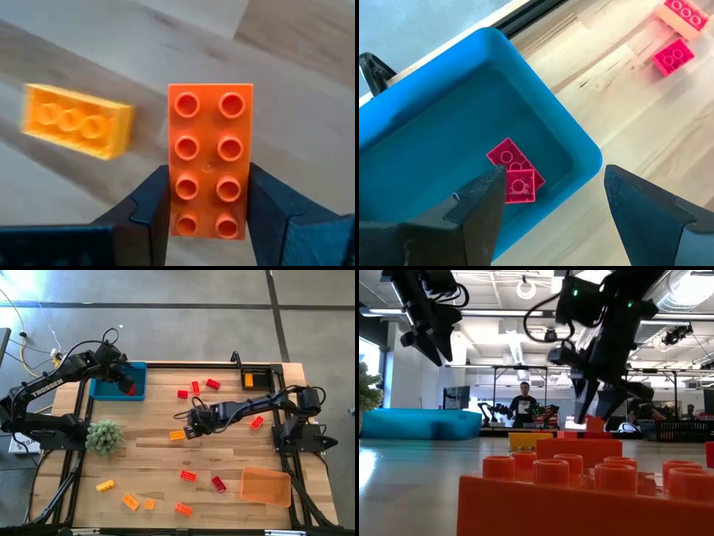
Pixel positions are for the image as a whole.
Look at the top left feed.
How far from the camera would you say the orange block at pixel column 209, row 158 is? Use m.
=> It's 0.088 m away.
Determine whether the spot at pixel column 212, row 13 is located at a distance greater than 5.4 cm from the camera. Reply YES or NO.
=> YES
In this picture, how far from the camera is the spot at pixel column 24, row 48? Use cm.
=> Its depth is about 16.7 cm.
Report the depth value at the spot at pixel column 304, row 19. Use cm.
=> Roughly 12.0 cm from the viewpoint.
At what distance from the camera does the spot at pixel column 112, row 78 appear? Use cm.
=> It's about 15.2 cm away.
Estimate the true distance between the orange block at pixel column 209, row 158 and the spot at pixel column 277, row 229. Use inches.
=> approx 1.3 in
